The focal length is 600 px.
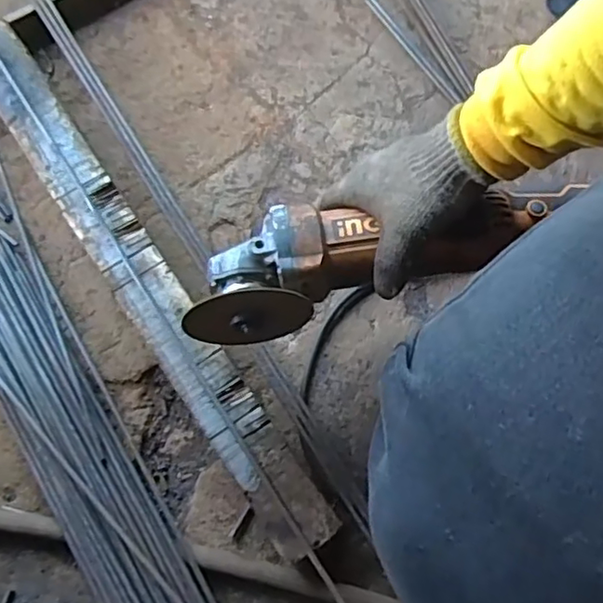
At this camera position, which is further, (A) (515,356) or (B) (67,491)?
(B) (67,491)

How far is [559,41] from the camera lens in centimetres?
35.3

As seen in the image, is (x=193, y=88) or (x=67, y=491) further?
(x=193, y=88)

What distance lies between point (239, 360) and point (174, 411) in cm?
8.0

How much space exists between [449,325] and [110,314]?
47.9 centimetres

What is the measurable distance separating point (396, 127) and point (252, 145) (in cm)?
15.9

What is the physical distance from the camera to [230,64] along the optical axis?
0.679 m

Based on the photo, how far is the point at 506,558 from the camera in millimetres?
153

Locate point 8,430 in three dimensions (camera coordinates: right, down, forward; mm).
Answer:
(-278, 122, 585)

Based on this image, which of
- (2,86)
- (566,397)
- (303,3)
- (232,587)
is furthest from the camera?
(303,3)

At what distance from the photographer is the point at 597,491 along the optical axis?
0.466 ft

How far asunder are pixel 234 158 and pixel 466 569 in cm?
55.7

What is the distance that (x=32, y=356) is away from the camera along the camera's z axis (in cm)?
59.5

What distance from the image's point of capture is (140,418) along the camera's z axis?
1.951ft

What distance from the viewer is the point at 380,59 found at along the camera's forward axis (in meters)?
0.675

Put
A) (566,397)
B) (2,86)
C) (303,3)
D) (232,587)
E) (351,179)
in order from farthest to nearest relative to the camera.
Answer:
(303,3)
(2,86)
(232,587)
(351,179)
(566,397)

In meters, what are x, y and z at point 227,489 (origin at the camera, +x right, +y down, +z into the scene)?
(-0.069, 0.177, 0.573)

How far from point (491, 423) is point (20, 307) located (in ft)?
1.843

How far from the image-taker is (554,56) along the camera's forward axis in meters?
0.354

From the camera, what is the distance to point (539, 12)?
0.684 metres

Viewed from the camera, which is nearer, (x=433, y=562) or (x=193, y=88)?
(x=433, y=562)

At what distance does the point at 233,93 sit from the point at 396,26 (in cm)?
20.2

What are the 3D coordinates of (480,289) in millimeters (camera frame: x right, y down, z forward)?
(65, -4, 218)
